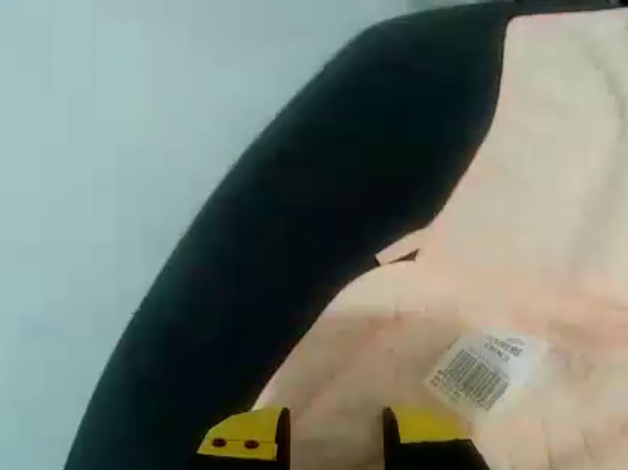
depth of the point at (103, 241) (mm): 350
the point at (103, 180) z-depth (mm): 337
depth reading for the point at (75, 159) (mm): 306
the point at (222, 280) vs the point at (126, 328) farther: point at (126, 328)
sensor-to-point at (240, 131) distance (mm): 451
